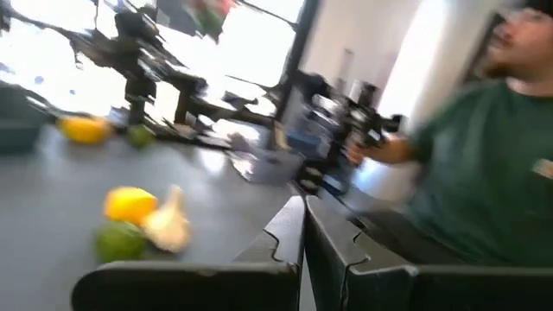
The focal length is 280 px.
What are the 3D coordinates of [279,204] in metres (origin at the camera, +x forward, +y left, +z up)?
(0.557, -0.001, -0.089)

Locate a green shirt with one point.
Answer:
(484, 164)

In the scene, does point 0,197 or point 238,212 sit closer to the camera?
point 0,197

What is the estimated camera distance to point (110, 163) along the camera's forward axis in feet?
1.624

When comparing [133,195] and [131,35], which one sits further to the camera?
[131,35]

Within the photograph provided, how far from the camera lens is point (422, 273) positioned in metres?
0.035

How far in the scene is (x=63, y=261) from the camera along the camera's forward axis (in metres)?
0.278

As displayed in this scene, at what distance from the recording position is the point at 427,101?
201.8cm

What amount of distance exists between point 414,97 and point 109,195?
2105mm

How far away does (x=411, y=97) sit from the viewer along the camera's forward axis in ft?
6.728

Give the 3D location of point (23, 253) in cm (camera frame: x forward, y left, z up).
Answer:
(27.2, 25.1, -9.3)

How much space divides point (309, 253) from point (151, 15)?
1.905 ft

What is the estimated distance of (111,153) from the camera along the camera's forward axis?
1.748ft

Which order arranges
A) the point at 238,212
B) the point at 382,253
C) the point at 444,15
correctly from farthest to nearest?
the point at 444,15 → the point at 238,212 → the point at 382,253

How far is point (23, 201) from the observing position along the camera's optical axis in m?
0.339

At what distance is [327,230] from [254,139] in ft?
2.536

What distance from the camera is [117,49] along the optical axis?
495 mm

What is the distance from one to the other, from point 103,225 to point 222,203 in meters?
0.189
